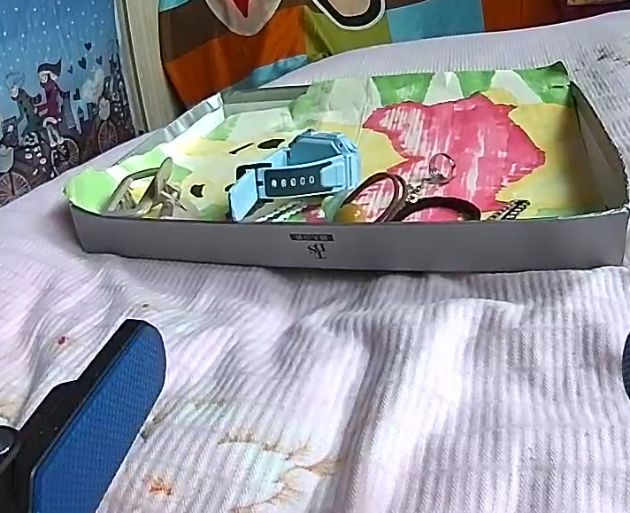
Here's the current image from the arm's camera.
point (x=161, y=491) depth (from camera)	6.6 inches
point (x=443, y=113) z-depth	17.4 inches
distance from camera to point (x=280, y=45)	56.7 inches
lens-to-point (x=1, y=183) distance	37.9 inches
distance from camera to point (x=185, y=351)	9.4 inches
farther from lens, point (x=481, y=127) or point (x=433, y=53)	Point (x=433, y=53)
